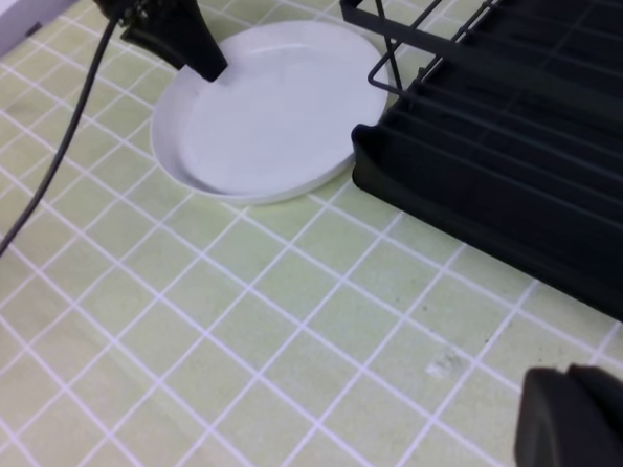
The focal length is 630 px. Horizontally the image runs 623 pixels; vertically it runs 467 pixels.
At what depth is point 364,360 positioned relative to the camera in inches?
14.09

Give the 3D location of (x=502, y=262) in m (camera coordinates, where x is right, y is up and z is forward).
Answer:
(0.112, -0.017, 0.376)

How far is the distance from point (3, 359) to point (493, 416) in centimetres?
30.4

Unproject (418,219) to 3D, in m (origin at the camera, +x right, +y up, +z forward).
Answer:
(0.067, 0.009, 0.400)

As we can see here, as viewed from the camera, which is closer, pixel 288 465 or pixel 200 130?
pixel 288 465

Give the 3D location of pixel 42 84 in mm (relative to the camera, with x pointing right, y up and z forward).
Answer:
(-234, 130, 561)

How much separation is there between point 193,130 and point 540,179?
256mm

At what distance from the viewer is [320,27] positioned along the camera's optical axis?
0.534m

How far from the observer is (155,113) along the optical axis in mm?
491

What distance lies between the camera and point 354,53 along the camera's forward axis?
515mm

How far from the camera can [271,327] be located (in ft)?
1.251

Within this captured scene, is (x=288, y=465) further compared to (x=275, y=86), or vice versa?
(x=275, y=86)

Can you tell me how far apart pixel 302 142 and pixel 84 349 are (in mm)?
208

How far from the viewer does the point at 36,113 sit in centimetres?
54.1

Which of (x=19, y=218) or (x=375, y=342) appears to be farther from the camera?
(x=19, y=218)

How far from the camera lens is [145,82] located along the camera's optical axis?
1.765 ft

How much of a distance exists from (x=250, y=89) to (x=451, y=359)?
0.921 feet

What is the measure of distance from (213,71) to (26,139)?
6.48 inches

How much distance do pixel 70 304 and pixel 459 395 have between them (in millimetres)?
255

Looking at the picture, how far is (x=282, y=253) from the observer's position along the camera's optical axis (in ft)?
1.337

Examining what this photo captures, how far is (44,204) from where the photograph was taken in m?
0.477
